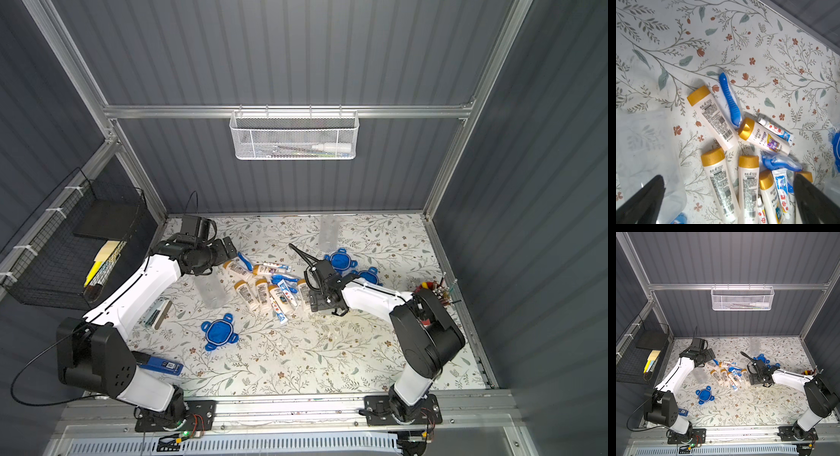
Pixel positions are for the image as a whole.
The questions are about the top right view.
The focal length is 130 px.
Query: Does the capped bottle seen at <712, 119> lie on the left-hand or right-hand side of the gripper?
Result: Left.
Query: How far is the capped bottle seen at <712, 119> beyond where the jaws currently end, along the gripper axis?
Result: 14.1 cm.
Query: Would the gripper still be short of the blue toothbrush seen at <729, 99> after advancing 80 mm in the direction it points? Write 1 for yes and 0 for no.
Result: 1
